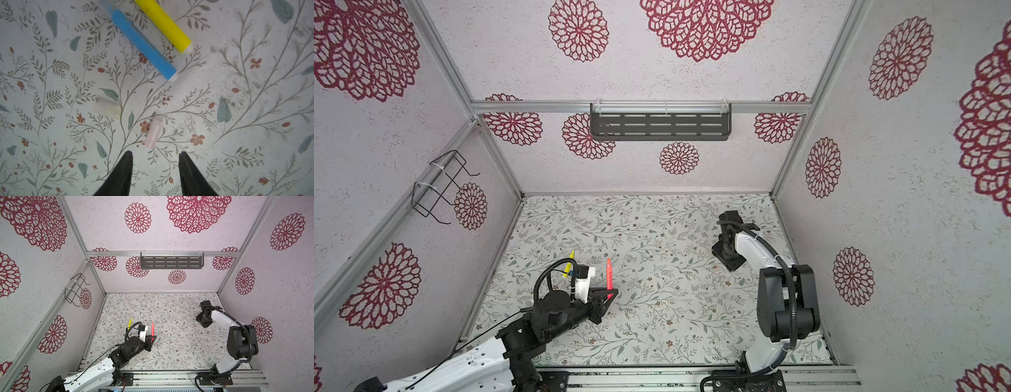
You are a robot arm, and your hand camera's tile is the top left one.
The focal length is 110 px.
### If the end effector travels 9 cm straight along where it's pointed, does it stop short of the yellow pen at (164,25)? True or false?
False.

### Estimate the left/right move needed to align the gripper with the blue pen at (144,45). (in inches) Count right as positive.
-0.4

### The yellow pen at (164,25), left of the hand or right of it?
right

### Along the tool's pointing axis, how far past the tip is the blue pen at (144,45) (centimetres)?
7.2

